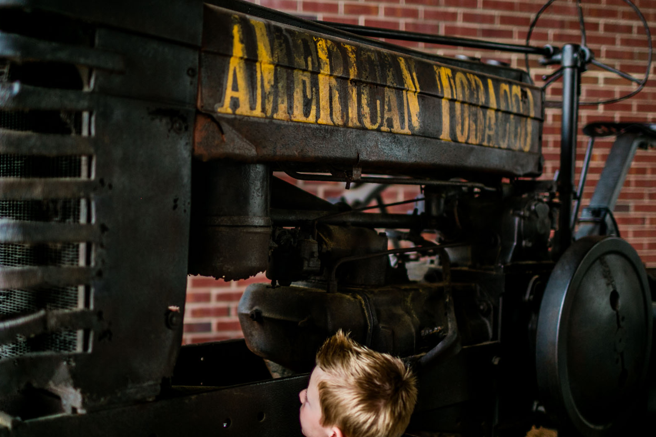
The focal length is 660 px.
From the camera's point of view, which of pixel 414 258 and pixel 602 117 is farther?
pixel 602 117

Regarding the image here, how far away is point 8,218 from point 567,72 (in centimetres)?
205

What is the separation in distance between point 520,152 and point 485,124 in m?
0.26

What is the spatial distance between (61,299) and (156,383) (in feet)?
0.80

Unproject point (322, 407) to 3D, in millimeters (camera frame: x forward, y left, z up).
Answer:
(1436, 11, -412)

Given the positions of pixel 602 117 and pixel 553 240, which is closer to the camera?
pixel 553 240

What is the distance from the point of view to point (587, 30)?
416cm

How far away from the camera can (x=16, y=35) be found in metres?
1.06

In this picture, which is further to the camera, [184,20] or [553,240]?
[553,240]

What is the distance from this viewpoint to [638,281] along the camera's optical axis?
232 cm

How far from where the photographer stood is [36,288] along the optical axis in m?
1.14

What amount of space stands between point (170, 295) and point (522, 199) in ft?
4.82

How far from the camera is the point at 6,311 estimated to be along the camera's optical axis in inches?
52.9

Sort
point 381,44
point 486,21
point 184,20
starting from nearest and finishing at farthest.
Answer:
point 184,20
point 381,44
point 486,21

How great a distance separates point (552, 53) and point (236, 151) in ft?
5.52

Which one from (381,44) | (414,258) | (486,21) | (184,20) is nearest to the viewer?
(184,20)

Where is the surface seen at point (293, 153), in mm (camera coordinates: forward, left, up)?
(1498, 77, 145)

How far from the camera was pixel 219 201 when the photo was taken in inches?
57.4

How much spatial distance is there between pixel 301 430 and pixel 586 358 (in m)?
1.03

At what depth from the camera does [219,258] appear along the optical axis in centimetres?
145

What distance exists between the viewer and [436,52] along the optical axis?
4.02 metres

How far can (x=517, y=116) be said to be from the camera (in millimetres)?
2201

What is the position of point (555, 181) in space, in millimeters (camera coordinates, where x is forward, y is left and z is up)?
(2481, -844, 135)
